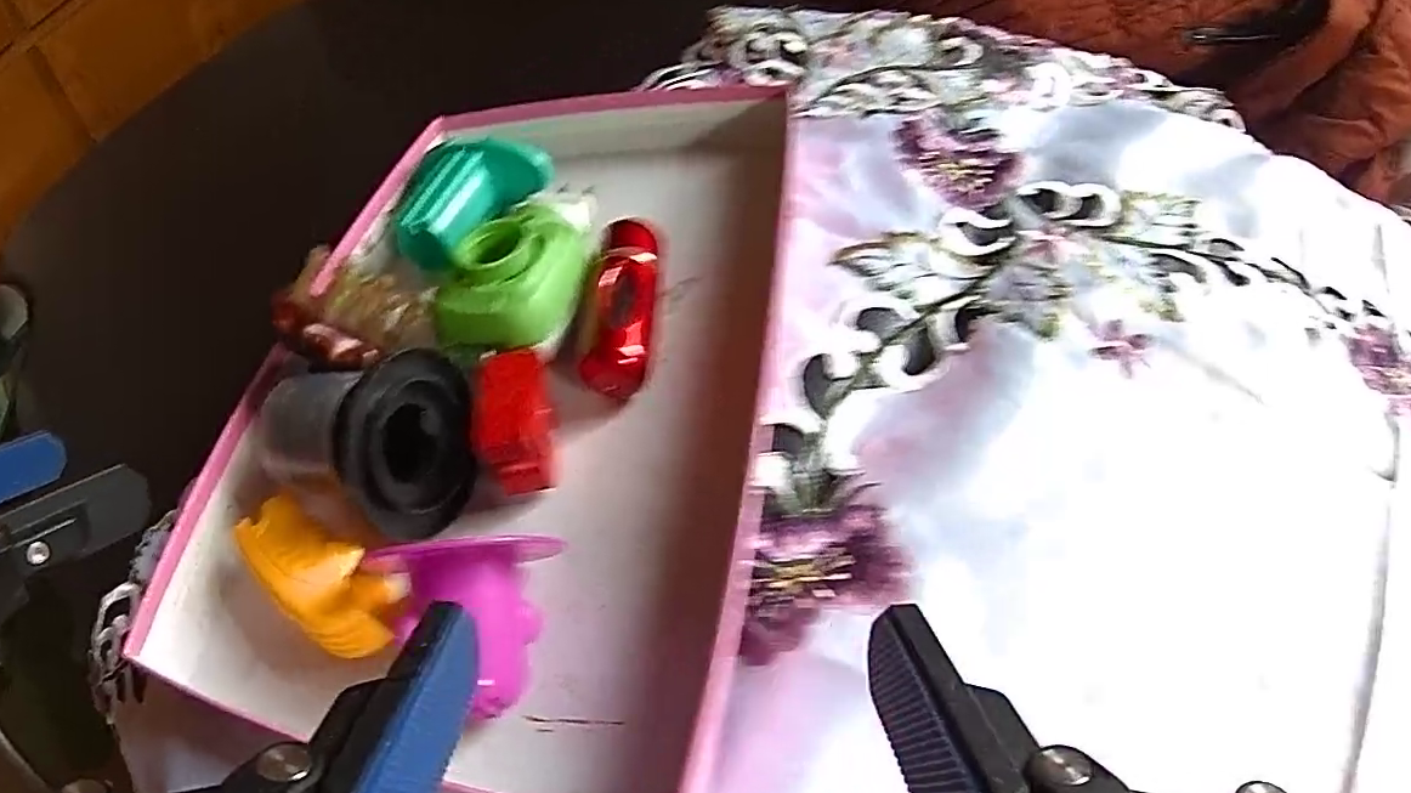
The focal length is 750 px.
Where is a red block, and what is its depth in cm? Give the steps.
Location: (513, 418)
Endpoints: (515, 350), (515, 497)
Size in the image = 497 - 350 = 147 px
Real size ≈ 4.5 cm
Depth = focal length * real size / size in the image = 750 * 4.5 / 147 = 23.0 cm
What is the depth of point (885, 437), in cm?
23.4
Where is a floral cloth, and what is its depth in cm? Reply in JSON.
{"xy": [1162, 479], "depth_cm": 20.3}
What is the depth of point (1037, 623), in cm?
18.5
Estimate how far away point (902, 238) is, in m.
0.282
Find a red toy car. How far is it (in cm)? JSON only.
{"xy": [622, 309], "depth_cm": 24.7}
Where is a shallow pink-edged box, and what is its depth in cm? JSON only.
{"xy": [652, 539], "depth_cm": 21.7}
